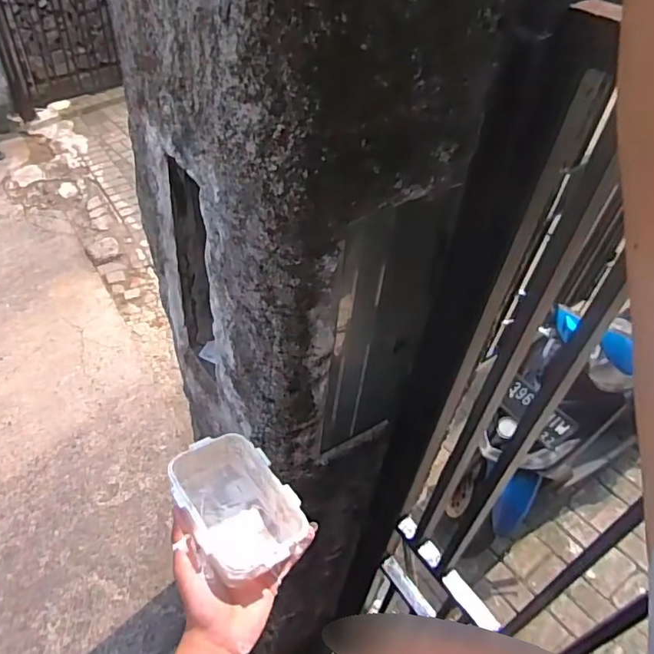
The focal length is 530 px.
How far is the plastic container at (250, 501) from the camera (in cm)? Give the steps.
Endpoints: (204, 438), (260, 577)
Real size ≈ 15.2 cm
Apparent size = √((260 - 204)² + (577 - 438)²) = 150 px
Depth = focal length × real size / apparent size = 530 × 15.2 / 150 = 53.7 cm
